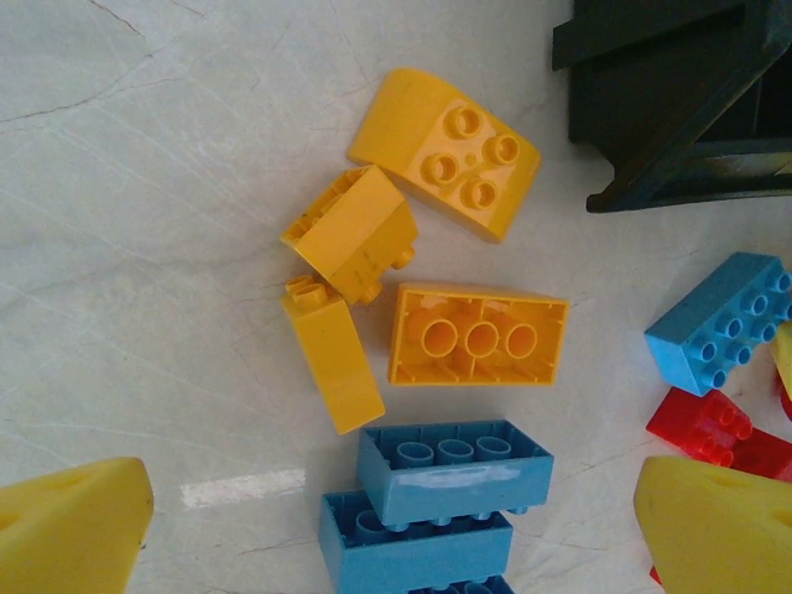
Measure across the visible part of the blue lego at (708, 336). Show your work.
Actual span: about 6.6 cm
Opposite edges: (663, 377), (783, 270)
Apparent span = sqrt((783 - 663)^2 + (377 - 270)^2) = 161 px
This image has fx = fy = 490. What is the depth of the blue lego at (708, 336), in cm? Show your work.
Distance = focal length * actual span / apparent span = 490 * 6.6 / 161 = 20.1 cm
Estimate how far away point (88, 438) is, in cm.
14.9
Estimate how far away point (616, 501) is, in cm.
23.4
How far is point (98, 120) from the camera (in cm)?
13.3
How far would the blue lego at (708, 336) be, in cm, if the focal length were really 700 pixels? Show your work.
Distance = focal length * actual span / apparent span = 700 * 6.6 / 161 = 28.7 cm
